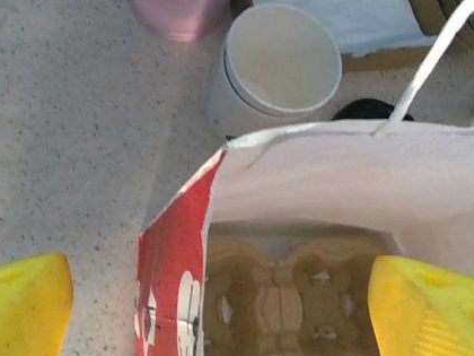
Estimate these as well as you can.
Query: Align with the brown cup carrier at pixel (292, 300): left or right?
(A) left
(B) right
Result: (B)
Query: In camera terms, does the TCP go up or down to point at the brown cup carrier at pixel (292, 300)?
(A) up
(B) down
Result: (B)
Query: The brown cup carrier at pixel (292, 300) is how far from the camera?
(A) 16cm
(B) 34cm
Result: (B)
